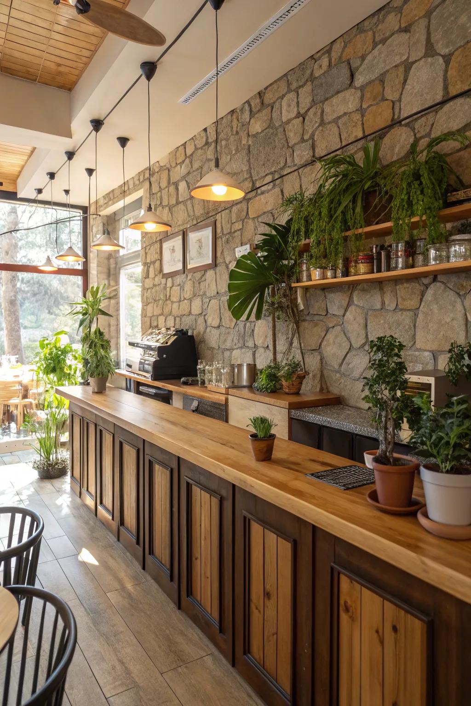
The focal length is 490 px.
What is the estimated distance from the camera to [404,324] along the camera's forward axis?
3027mm

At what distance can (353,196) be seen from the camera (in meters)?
2.91

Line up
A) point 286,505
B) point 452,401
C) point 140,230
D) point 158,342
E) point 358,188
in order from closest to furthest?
point 452,401
point 286,505
point 358,188
point 140,230
point 158,342

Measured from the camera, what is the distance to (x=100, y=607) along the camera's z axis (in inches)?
105

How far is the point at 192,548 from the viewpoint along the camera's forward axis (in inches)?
93.0

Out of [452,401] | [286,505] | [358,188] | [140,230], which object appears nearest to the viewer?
[452,401]

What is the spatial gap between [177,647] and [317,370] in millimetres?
2099

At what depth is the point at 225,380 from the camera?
4.12 m

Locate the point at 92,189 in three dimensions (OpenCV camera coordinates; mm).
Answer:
(-2079, -2380, 7086)

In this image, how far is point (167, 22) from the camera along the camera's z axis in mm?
3197

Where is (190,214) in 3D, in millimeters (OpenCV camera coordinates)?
(-486, -1498, 5293)

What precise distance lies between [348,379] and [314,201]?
4.08 feet

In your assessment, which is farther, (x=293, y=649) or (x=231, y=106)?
(x=231, y=106)

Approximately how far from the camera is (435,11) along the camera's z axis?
9.04ft

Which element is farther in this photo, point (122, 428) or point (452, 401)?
point (122, 428)

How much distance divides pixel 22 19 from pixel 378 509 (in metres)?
4.30

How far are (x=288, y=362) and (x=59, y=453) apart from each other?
292 cm

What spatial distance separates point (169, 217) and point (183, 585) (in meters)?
4.30

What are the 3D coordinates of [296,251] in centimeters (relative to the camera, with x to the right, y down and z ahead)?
(43, -72, 345)

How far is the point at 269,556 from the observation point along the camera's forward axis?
1.79 m

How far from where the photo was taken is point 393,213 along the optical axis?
2.62 meters

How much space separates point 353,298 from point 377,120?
1146mm

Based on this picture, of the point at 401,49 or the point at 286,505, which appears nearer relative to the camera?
the point at 286,505
